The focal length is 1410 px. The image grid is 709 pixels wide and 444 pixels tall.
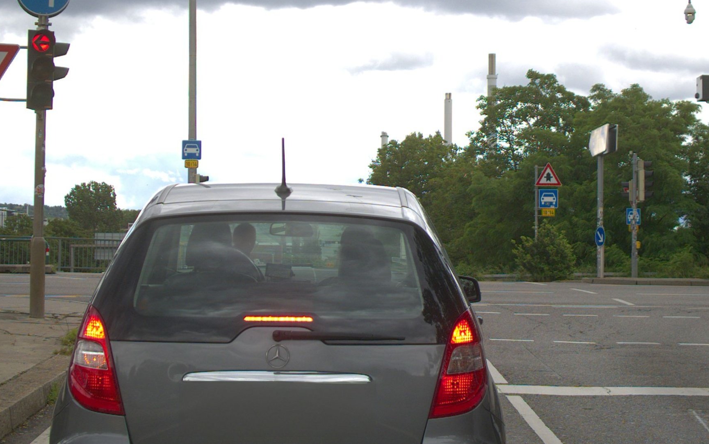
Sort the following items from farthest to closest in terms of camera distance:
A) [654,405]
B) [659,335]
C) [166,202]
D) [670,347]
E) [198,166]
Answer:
[198,166], [659,335], [670,347], [654,405], [166,202]

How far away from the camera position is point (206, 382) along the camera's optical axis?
16.7 feet

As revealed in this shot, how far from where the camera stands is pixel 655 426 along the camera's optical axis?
383 inches

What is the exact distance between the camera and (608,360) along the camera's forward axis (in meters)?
13.9

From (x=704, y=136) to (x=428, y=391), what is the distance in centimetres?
5443

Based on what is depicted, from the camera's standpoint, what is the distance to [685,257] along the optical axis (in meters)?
51.9

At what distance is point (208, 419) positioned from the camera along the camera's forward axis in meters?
5.09

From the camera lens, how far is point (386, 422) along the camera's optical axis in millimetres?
5051

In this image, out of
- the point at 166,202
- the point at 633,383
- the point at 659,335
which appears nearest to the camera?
the point at 166,202

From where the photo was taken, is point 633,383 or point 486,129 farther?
point 486,129

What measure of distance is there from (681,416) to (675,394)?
1152mm

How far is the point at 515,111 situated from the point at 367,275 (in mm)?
68307

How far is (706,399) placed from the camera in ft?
36.4

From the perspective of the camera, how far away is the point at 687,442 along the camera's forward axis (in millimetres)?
9064

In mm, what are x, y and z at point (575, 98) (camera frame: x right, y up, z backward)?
(11694, 6491, -74251)

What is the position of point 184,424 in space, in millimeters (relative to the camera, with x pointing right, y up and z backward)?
(-611, -722, -5061)

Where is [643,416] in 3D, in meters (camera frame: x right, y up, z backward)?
(2.09, -1.40, -10.17)

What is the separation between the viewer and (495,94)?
251 feet

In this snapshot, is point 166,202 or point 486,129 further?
point 486,129

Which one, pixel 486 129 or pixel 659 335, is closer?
pixel 659 335

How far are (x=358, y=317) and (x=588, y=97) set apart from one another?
70.3m

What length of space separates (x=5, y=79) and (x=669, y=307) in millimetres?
11016

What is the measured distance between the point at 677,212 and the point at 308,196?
48721 mm
